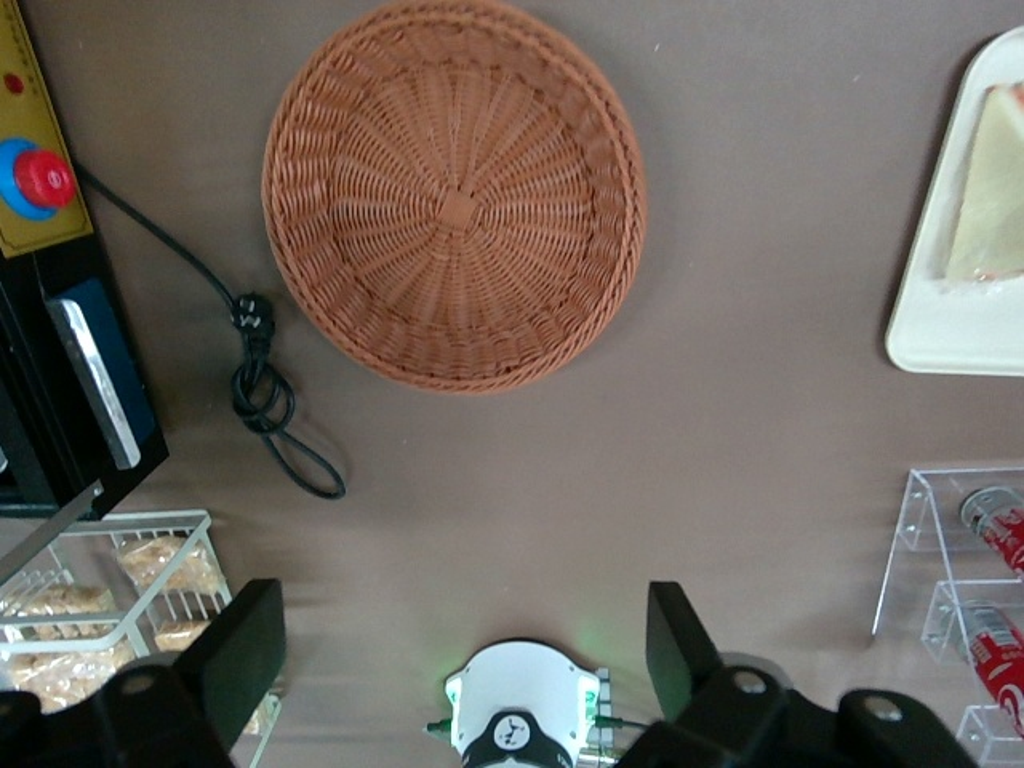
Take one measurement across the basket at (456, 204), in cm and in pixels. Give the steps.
Physical size ≈ 28.7 cm
Edge pixels: (263, 196), (644, 196)
Size in the image = 644 - 263 = 381 px
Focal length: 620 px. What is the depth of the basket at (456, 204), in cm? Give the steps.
Distance from the camera = focal length × physical size / size in the image = 620 × 28.7 / 381 = 46.7 cm
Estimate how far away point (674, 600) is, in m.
0.135
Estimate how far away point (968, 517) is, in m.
0.611
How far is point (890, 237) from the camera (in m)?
0.509
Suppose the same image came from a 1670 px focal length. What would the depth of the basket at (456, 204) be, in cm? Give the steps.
Distance from the camera = focal length × physical size / size in the image = 1670 × 28.7 / 381 = 125.8 cm
